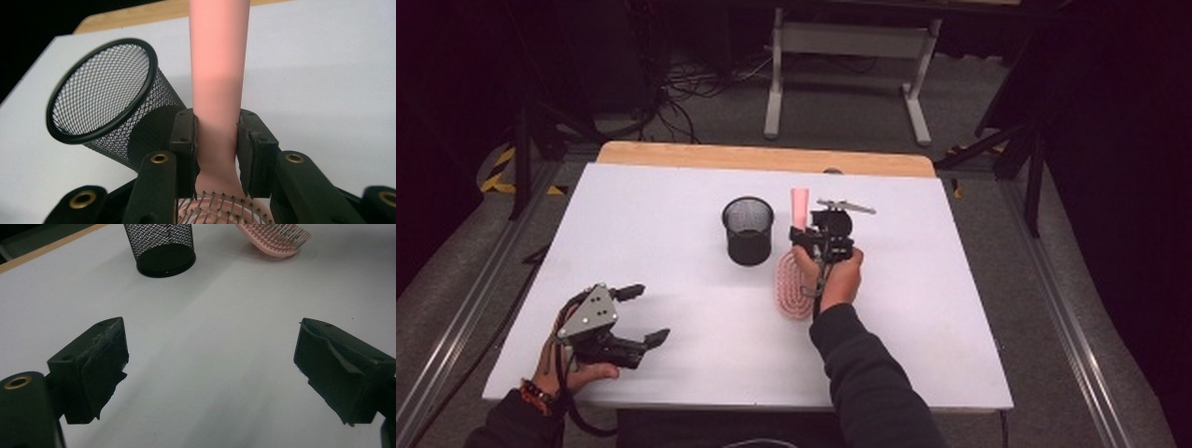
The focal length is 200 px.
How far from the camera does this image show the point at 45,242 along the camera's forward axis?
1374 millimetres

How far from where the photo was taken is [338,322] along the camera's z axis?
0.593ft

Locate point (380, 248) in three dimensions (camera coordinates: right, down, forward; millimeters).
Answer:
(235, -112, 258)

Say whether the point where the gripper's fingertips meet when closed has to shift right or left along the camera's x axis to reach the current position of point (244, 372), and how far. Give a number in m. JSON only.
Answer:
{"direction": "right", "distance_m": 0.025}

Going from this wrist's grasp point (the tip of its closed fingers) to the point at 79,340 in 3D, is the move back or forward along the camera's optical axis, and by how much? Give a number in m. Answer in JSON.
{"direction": "back", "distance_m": 0.037}

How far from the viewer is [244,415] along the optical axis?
133 mm

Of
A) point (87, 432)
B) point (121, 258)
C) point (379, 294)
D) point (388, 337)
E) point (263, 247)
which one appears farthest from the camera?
point (121, 258)

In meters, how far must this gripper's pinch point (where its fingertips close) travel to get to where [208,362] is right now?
0.05

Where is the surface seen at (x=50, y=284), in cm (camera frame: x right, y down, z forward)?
(-19.8, -6.8, 27.0)

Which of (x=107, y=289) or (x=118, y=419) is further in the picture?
(x=107, y=289)

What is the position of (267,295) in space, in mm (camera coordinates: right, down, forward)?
(75, -43, 214)

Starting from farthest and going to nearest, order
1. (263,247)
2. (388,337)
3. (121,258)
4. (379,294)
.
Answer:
1. (121,258)
2. (263,247)
3. (379,294)
4. (388,337)

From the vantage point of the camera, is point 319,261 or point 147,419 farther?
point 319,261

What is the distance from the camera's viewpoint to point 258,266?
0.25m

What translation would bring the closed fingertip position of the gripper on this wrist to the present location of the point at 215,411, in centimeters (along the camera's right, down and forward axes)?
(0.2, 4.5, 2.4)

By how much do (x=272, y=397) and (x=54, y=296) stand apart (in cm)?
27.1

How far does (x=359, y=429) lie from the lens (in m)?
0.12

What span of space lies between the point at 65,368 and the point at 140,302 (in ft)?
0.56

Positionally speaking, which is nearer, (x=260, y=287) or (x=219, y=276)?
(x=260, y=287)

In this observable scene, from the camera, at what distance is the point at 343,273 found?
9.05 inches

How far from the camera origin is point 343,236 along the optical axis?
0.949 feet

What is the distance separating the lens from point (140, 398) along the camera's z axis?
14.7 centimetres

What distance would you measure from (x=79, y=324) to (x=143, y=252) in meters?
0.11

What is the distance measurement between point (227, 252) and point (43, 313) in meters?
0.24

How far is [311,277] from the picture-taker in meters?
0.23

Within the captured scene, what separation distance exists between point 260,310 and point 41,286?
285 mm

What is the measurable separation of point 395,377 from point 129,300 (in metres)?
0.22
